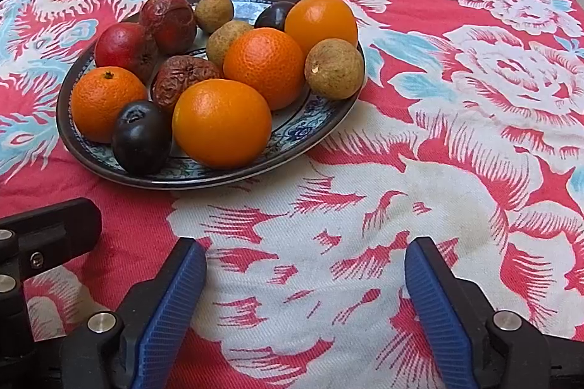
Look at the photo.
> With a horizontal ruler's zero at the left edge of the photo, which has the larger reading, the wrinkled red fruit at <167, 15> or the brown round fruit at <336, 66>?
The brown round fruit.
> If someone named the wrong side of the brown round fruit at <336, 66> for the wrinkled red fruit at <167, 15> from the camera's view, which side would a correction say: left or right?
Left.
